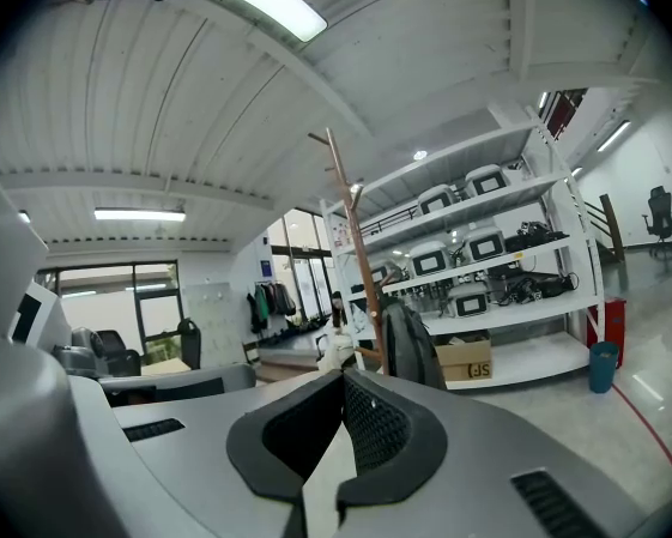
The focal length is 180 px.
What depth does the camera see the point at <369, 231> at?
2.05m.
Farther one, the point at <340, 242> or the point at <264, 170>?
The point at <264, 170>.
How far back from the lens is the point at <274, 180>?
2.42m.
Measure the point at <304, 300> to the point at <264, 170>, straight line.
4.37m.
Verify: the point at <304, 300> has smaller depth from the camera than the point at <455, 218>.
No.
